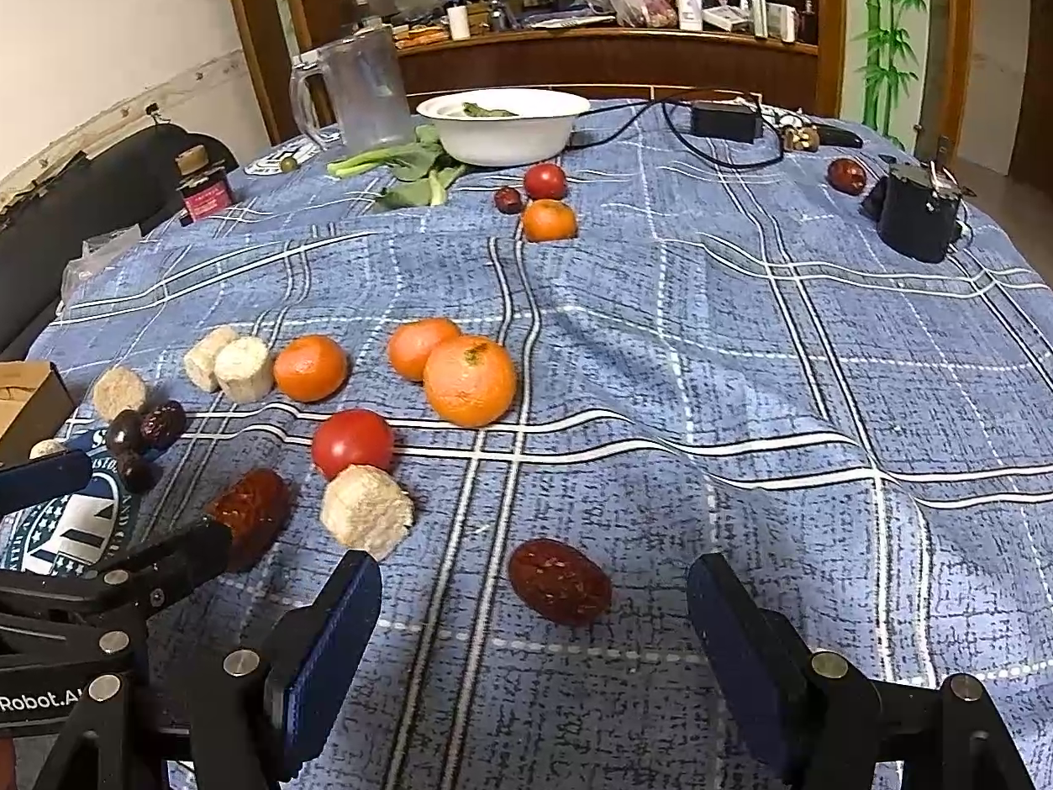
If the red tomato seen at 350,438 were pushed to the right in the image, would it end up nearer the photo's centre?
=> yes
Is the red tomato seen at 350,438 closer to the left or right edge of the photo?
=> left
